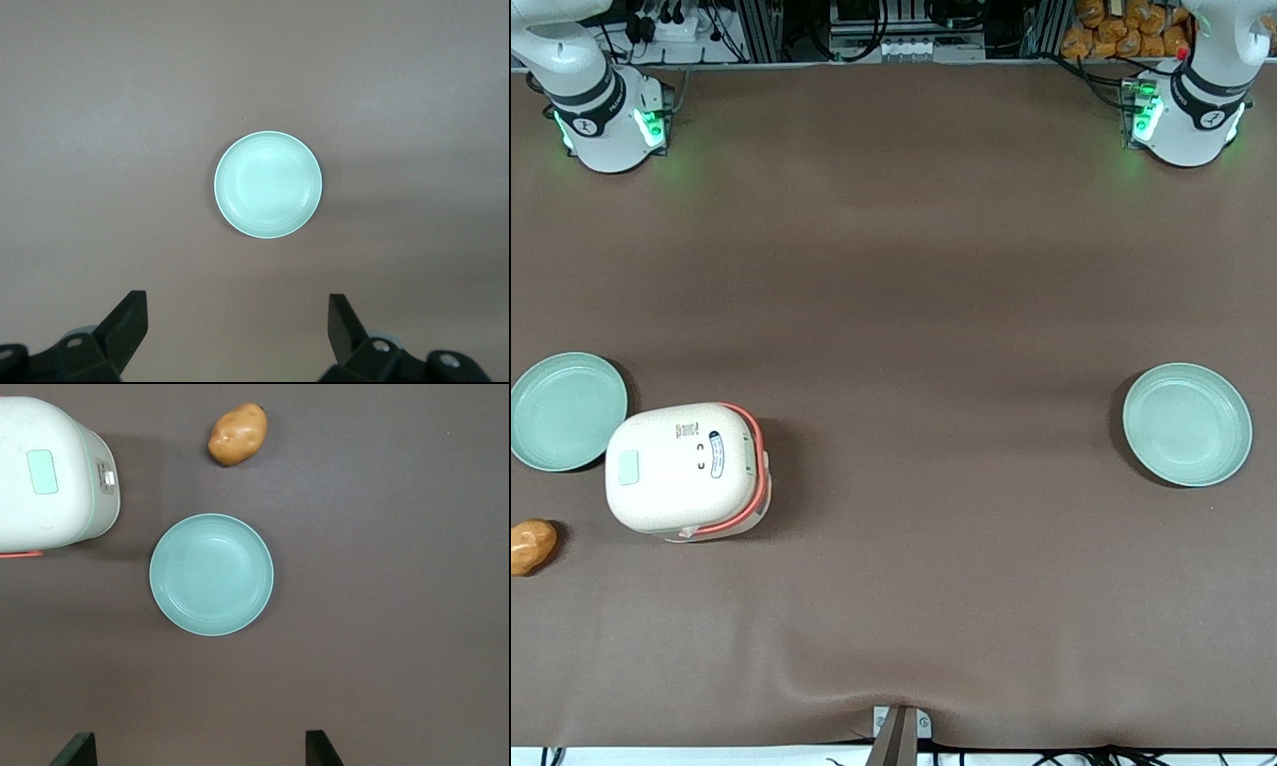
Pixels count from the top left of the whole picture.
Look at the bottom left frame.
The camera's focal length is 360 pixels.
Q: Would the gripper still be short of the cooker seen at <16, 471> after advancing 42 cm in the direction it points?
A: No
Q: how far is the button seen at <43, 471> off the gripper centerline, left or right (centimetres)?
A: Left 18.7 cm
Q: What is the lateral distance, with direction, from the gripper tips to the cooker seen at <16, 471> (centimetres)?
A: Left 21.6 cm
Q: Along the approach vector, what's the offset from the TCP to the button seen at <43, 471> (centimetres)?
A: 24.2 cm
